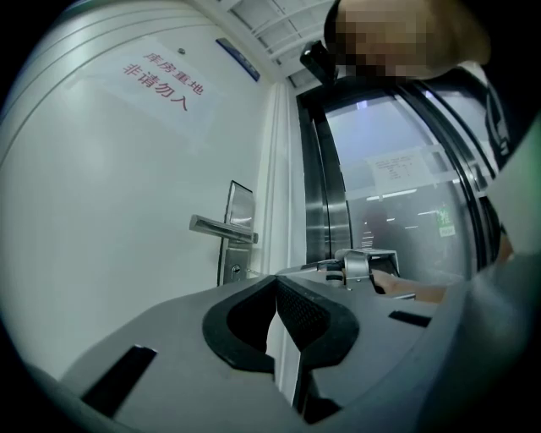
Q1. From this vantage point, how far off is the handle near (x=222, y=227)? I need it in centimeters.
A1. 18.3

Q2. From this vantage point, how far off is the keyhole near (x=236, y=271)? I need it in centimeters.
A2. 25.6

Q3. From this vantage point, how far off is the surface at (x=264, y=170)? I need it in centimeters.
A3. 37.4

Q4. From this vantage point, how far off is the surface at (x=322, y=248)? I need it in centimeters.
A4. 54.5

